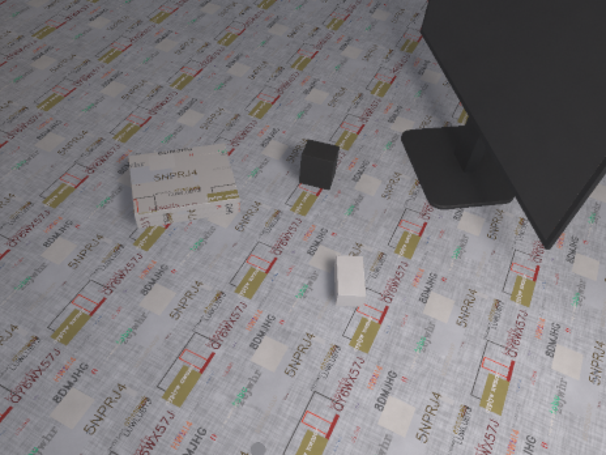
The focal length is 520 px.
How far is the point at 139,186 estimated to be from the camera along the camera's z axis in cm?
91.4

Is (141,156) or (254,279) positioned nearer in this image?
(254,279)

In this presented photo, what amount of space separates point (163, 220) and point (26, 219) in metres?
0.243

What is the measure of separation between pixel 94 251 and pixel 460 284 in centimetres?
61.4

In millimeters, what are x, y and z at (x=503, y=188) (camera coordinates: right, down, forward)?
(379, -72, 1010)

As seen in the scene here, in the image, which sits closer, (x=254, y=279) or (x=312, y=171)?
(x=254, y=279)

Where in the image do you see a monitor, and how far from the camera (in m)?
(547, 68), 0.750 m

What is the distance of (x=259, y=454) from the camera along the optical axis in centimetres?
66.8

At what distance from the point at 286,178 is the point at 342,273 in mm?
261

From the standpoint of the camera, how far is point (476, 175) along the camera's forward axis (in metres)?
1.028

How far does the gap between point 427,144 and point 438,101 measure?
16.6 cm

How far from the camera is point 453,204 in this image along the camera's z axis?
975 millimetres

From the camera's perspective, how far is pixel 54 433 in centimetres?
66.7

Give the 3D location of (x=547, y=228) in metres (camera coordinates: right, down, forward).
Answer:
(0.355, 0.002, 0.774)

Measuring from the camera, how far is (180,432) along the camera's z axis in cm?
68.1

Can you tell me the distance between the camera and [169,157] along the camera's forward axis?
0.965m

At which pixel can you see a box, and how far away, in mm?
(349, 281), 819 mm

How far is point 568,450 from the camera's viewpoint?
70.6 centimetres
